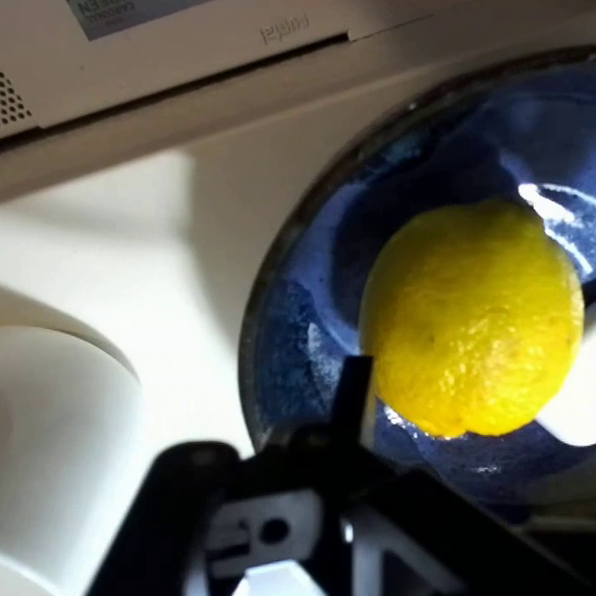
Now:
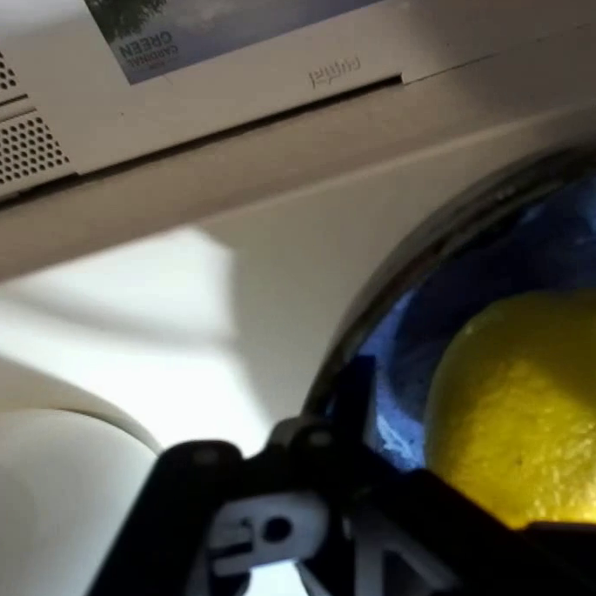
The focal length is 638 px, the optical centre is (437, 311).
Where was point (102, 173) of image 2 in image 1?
[64, 127]
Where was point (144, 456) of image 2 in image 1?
[111, 370]
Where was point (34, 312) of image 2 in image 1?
[8, 237]
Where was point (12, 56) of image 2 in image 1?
out of view
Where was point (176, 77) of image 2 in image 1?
[133, 34]
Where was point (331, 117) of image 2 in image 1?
[282, 71]
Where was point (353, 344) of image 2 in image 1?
[287, 241]
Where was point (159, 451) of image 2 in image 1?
[126, 368]
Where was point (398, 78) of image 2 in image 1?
[344, 36]
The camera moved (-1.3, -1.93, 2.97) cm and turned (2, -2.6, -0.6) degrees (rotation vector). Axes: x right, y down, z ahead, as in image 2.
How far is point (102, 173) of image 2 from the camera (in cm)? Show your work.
Same point in image 1: (64, 127)
Lens distortion: small
With the camera's turn undone = (64, 127) rotated by (-2, 2.6, 0.6) degrees = (107, 152)
Parallax in y = 152 − 173 = -21 px
Pixels from centre = 152 − 311 = -159 px
Depth = (focal length × move down − pixels from centre × move ahead) / parallax = (638 × (-1.93) − (-159) × 2.97) / (-21) = (-1231.34 − (-472.23)) / (-21) = -759.11 / (-21) = 36.1 cm
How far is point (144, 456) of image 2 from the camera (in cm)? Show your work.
Same point in image 1: (111, 370)
Lens distortion: small
With the camera's turn undone = (111, 370) rotated by (-2, 2.6, 0.6) degrees = (145, 388)
Parallax in y = 388 − 456 = -68 px
Pixels from centre = 388 − 311 = 77 px
Depth = (focal length × move down − pixels from centre × move ahead) / parallax = (638 × (-1.93) − 77 × 2.97) / (-68) = (-1231.34 − 228.69) / (-68) = -1460.03 / (-68) = 21.5 cm
